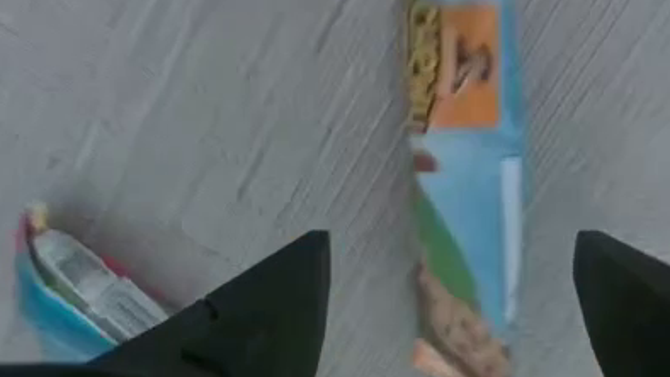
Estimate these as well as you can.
From the camera's view, is the claim 'the multicolour bar at pixel (461, 231) is not left of the blue bar at pixel (85, 294)' mistaken?
No.

Which is horizontally closer to the image's right edge, the blue bar at pixel (85, 294) or the multicolour bar at pixel (461, 231)?
The multicolour bar.

If you index the photo as a matrix with rows counted from the top, does the multicolour bar at pixel (461, 231) sit in an earlier row than the blue bar at pixel (85, 294)?
Yes.

